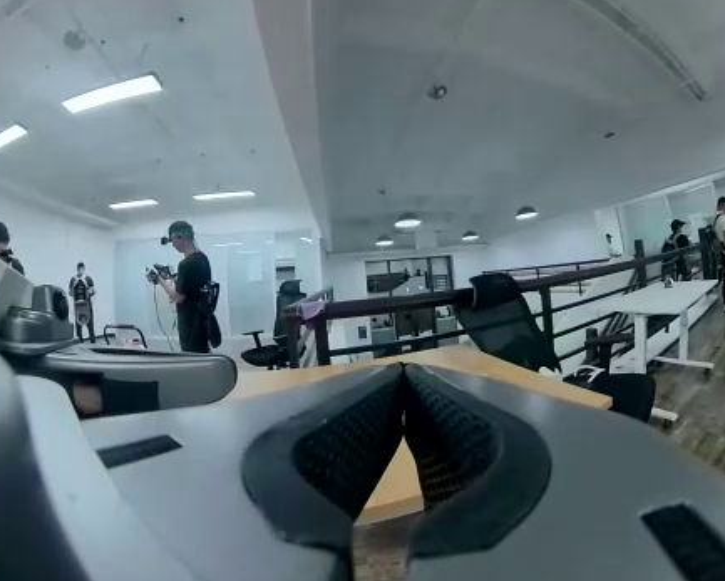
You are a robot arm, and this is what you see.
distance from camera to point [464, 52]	1.77m
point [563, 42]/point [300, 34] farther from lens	Point [563, 42]
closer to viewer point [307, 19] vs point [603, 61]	Point [307, 19]
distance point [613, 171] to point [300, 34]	5.49m
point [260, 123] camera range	3.22m
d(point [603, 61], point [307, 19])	3.54m
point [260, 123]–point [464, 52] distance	2.99m
